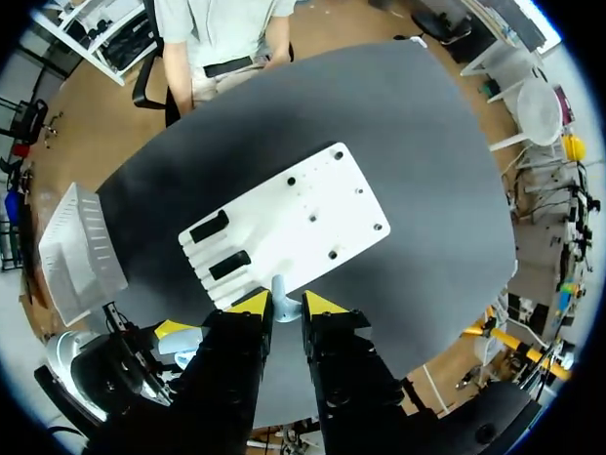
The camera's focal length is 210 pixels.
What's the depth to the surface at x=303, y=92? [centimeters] 29.4 cm or so.
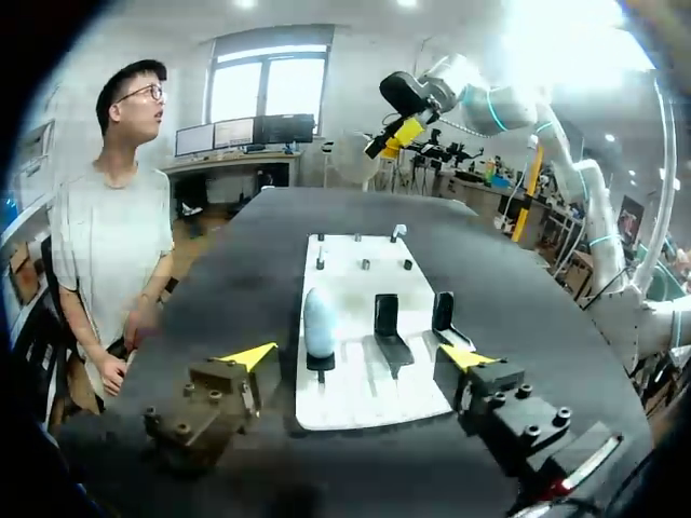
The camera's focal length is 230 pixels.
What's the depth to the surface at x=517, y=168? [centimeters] 252.8 cm or so.
